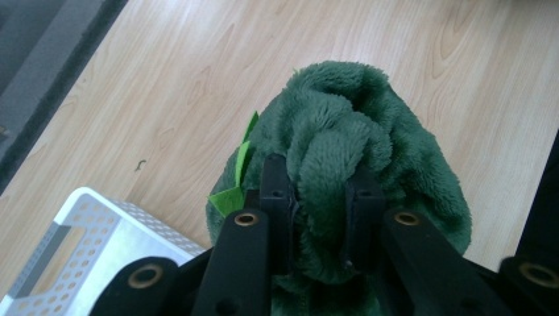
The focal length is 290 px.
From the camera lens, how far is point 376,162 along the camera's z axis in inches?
3.61

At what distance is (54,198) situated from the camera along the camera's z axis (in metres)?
0.384

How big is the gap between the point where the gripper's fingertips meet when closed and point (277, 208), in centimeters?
4.1

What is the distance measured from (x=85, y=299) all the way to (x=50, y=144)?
222 mm

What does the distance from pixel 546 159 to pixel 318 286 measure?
339 millimetres

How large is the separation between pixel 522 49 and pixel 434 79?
0.338 ft

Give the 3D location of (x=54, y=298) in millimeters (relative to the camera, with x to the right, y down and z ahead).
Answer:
(-252, 157, 318)

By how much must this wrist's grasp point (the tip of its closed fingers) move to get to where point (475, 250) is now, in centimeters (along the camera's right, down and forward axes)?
(18.9, 8.7, 17.5)

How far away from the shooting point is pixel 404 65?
0.346 meters

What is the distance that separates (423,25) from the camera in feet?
1.160

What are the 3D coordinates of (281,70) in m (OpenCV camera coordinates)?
(0.002, -0.114, 0.371)

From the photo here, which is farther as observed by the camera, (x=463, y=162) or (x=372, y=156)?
(x=463, y=162)

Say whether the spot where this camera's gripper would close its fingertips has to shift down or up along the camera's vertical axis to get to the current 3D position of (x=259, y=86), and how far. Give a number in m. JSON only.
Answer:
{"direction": "up", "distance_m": 0.101}

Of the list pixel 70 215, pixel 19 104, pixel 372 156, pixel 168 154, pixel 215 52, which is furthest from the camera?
pixel 19 104

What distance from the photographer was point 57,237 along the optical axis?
29.2 centimetres

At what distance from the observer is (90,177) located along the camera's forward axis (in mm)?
383

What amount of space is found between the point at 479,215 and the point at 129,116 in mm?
442

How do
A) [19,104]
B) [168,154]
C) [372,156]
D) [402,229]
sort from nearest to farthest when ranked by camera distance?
1. [402,229]
2. [372,156]
3. [168,154]
4. [19,104]

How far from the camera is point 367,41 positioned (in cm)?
36.1

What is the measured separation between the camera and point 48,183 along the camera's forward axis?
0.391 meters

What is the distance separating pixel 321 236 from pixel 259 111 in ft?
0.966

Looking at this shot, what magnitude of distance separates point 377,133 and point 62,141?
462 mm

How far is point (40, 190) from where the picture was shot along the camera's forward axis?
0.390 m

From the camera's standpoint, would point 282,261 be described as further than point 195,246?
No

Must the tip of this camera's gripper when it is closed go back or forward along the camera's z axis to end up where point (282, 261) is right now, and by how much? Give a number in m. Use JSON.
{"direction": "back", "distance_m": 0.035}

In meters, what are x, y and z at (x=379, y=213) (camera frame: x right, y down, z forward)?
(0.026, 0.015, 0.074)
